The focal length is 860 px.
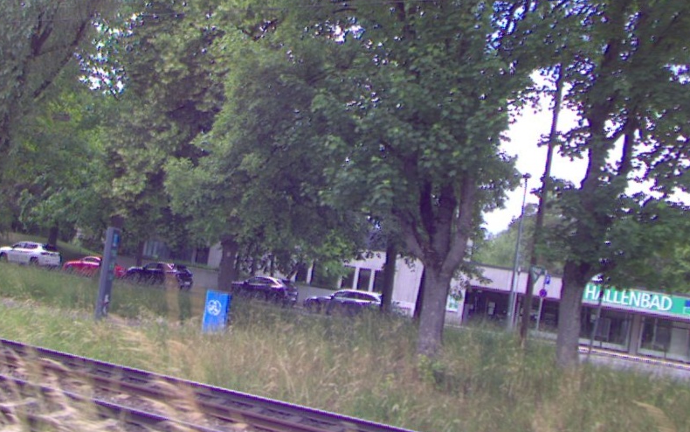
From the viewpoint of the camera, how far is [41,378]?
12.0m

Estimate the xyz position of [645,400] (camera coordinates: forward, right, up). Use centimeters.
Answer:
(1634, 541, -325)

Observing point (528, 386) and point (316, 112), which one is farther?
point (316, 112)

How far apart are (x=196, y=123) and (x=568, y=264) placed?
15373mm

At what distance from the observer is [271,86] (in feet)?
72.3

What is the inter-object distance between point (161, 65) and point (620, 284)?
43.9 ft

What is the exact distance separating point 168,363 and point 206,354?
1076 millimetres

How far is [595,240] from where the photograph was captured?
1787cm

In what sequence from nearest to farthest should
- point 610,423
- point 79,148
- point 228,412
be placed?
1. point 228,412
2. point 610,423
3. point 79,148

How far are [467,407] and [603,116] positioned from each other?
21.1 feet

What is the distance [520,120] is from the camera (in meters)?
19.0

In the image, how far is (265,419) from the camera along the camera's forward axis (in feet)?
36.0

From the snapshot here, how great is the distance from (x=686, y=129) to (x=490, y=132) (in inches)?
136

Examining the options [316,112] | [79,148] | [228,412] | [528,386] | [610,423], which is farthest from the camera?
[79,148]

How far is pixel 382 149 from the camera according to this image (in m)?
19.4

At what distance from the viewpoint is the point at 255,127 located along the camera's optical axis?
19920 millimetres

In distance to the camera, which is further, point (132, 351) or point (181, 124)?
point (181, 124)

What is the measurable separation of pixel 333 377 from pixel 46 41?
1686 centimetres

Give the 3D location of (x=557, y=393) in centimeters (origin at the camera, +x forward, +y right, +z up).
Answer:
(1649, 391, -320)

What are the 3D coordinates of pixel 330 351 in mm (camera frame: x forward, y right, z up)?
(18254, -344, -2783)

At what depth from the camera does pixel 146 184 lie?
2303 cm

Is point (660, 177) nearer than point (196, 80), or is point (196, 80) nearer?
point (660, 177)

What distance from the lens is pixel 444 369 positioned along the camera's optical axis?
1715 centimetres
